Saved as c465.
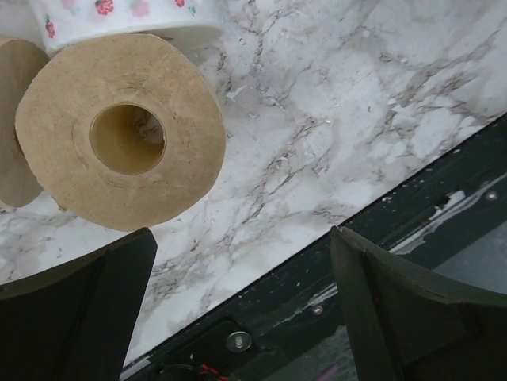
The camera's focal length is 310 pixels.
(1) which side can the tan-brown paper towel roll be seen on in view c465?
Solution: left
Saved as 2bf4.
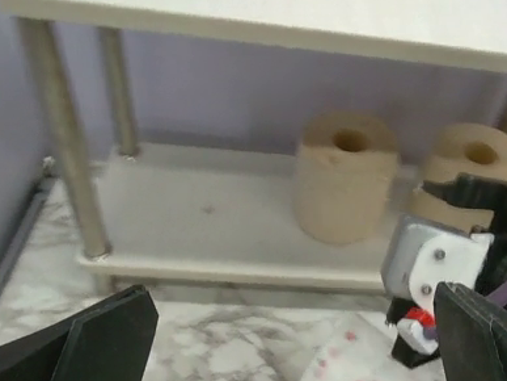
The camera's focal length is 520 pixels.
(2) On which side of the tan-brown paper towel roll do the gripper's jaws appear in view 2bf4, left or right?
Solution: left
